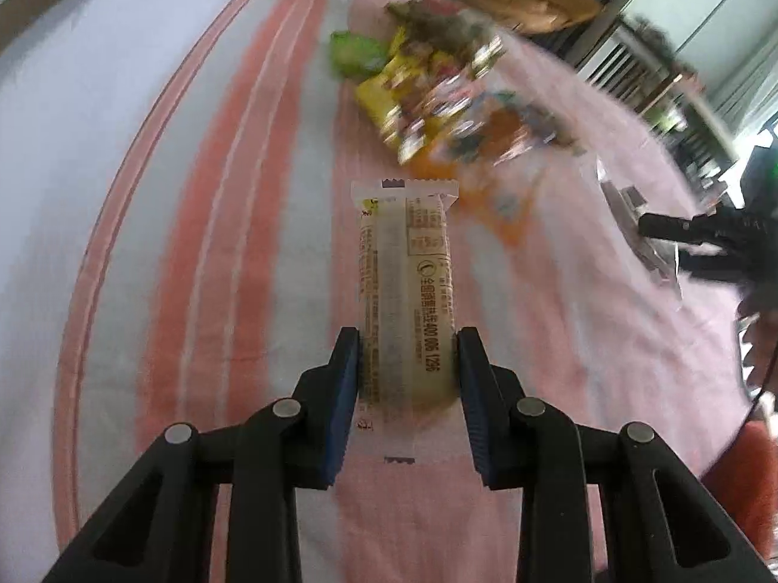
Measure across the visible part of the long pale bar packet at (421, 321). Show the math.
Real size ≈ 3.1 cm
Opposite edges: (361, 321), (454, 321)
Size in pixels = 454 - 361 = 93 px
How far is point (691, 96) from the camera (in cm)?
200.5
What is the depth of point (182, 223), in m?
0.147
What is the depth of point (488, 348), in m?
0.189
